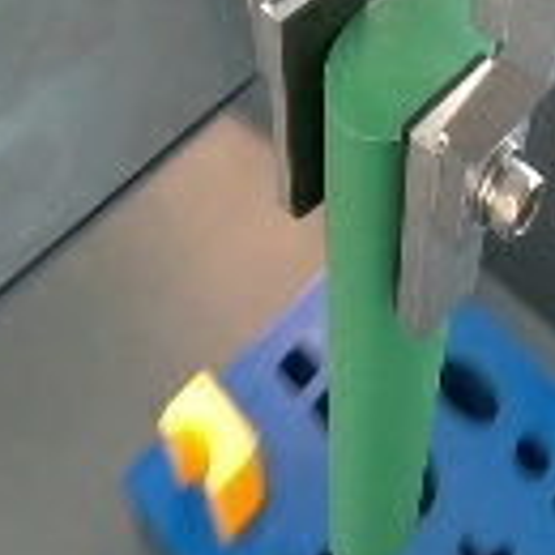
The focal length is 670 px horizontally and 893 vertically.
Which one is more distant from the lens: pixel (202, 484) or pixel (108, 386)? -> Pixel (108, 386)
Any idea how far pixel (339, 390) is from pixel (100, 104), in cm? -> 46 cm
Distance from camera to pixel (100, 104) minus distance to pixel (339, 390): what is it, in cm? -> 41 cm
